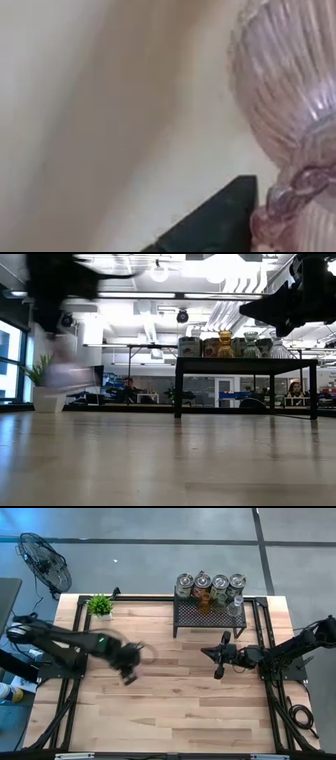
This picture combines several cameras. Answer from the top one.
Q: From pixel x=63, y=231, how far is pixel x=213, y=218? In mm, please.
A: It's about 154 millimeters.
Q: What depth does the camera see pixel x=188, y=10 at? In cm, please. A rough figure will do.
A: Roughly 21 centimeters.
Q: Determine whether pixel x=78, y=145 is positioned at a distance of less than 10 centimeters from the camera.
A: Nope
